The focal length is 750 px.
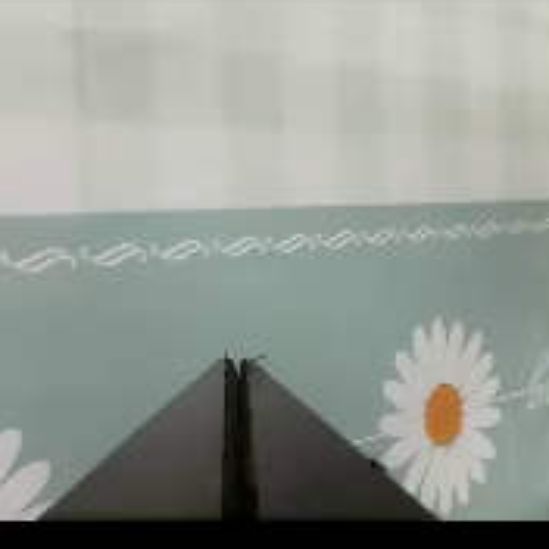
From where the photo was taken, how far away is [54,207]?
313mm

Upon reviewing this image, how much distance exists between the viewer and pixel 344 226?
0.423m

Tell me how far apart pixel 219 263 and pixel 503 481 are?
276 millimetres

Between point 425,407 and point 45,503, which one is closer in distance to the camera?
point 45,503

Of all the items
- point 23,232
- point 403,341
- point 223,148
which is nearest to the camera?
point 23,232

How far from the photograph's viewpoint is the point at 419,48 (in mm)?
464

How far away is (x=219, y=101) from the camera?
368 mm

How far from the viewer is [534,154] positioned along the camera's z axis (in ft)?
1.783

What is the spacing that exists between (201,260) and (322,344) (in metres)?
0.091

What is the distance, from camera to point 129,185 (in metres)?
0.336

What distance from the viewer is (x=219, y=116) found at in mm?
368

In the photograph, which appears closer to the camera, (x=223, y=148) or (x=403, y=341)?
(x=223, y=148)

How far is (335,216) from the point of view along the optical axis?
41.8cm

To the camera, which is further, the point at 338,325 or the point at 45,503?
the point at 338,325

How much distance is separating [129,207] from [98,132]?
0.117ft

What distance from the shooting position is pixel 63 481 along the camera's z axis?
1.031ft

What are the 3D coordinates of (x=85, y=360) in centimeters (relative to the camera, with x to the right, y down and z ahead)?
(-8.1, 3.7, 32.1)

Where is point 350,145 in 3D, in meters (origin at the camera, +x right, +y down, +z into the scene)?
(0.043, -0.073, 0.425)

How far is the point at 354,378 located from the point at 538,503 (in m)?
0.209

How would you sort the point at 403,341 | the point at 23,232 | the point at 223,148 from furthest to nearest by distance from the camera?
the point at 403,341
the point at 223,148
the point at 23,232

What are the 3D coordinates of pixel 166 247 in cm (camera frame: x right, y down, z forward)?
(-5.0, -1.2, 34.8)

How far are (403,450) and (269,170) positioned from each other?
189 millimetres

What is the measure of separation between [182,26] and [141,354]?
15.6 cm
